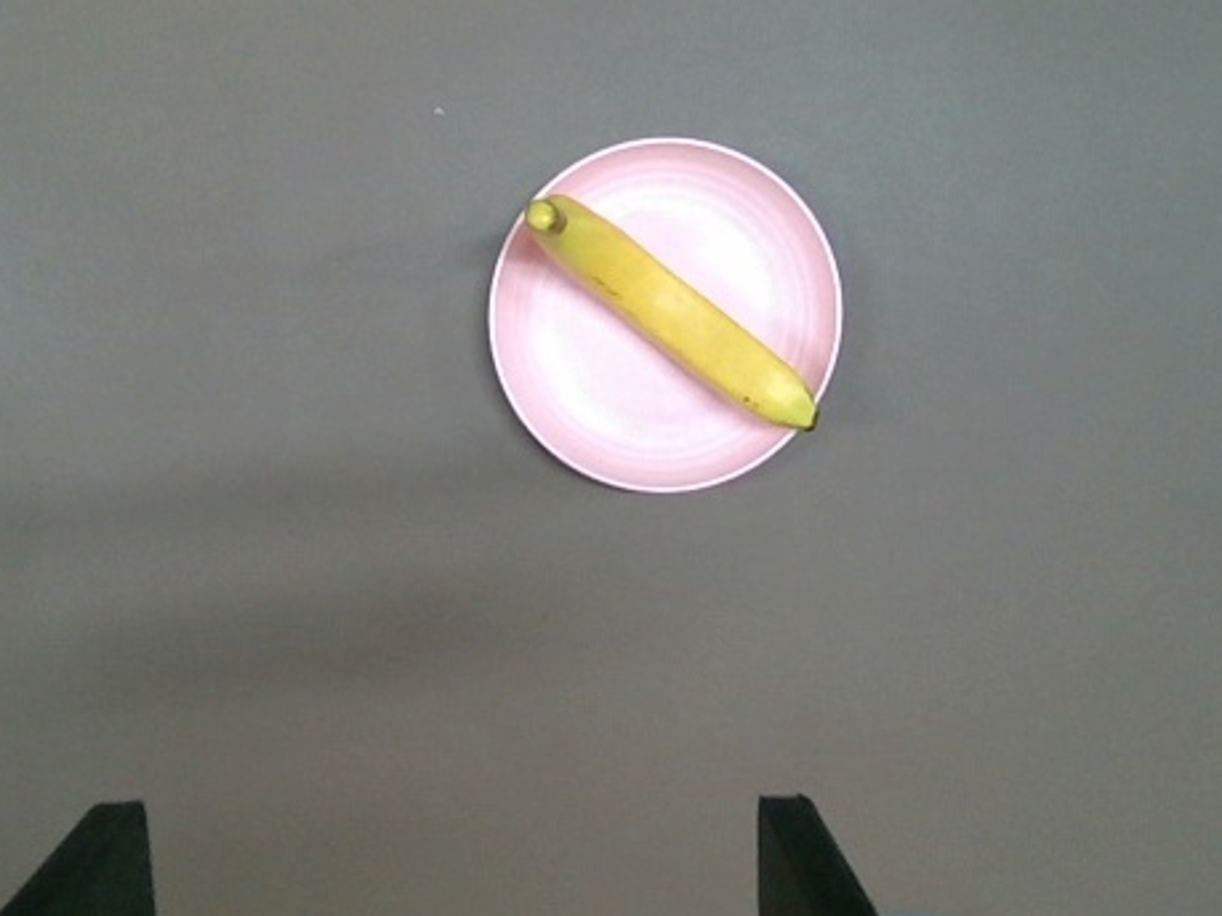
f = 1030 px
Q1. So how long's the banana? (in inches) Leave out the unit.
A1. 7.5

